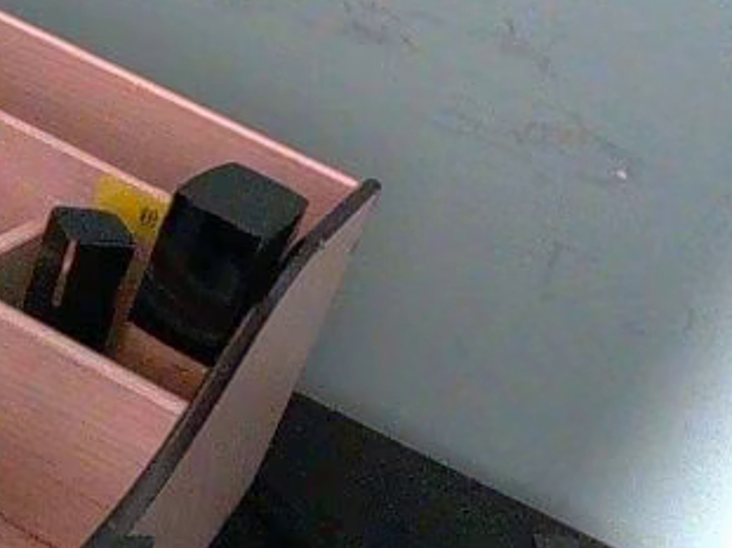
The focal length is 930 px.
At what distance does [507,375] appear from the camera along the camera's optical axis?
0.43 m

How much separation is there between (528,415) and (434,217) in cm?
10.5

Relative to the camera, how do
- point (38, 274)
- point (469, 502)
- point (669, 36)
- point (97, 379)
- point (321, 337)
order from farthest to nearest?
point (321, 337)
point (469, 502)
point (669, 36)
point (38, 274)
point (97, 379)

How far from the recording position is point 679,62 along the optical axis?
0.37 m

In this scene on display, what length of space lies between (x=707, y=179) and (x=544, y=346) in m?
0.10

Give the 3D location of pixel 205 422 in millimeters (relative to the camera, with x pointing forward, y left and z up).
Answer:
(213, 37, -34)

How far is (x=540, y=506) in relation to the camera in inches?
17.97

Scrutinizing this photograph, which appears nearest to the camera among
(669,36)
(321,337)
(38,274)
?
(38,274)

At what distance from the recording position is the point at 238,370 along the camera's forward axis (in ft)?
0.73

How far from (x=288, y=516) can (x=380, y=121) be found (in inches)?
6.70

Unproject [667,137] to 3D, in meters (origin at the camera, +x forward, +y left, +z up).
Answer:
(0.381, -0.121, 0.055)

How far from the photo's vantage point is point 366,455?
0.41m

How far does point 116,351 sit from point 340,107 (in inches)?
7.22

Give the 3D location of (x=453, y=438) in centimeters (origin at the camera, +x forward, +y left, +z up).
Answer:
(45.3, -4.2, -8.0)

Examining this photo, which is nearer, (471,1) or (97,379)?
(97,379)

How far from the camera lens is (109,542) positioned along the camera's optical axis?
18.3 cm

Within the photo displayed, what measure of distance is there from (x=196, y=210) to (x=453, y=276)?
0.21 meters

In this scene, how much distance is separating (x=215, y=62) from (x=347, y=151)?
2.80 inches

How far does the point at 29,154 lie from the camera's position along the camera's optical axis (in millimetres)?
276

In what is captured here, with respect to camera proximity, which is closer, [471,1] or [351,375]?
[471,1]

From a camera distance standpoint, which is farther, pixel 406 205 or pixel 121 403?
pixel 406 205

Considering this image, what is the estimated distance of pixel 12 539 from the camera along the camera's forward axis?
0.24m

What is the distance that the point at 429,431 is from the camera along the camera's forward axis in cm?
45.4
